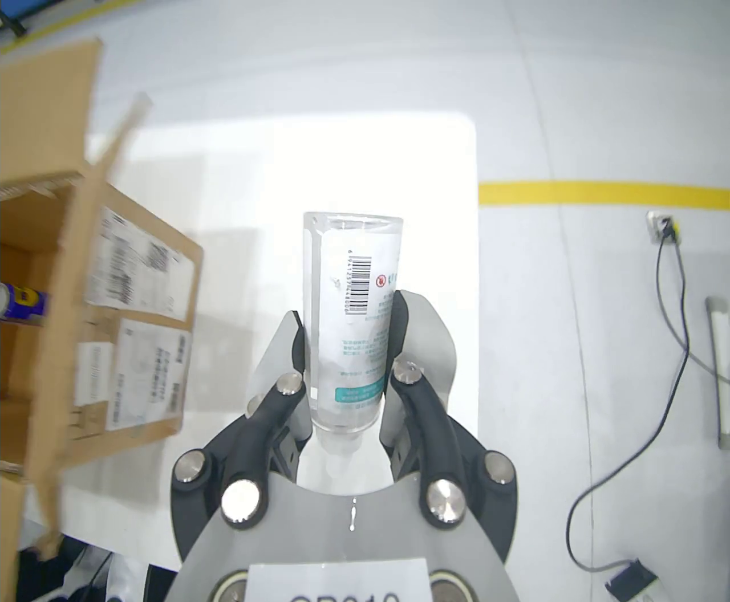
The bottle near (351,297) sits 9 centimetres from the camera.
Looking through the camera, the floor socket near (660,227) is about 88 centimetres away.
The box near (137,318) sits 25 centimetres from the camera.
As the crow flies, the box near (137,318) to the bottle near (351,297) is 26 centimetres.
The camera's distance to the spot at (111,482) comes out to 31 centimetres.
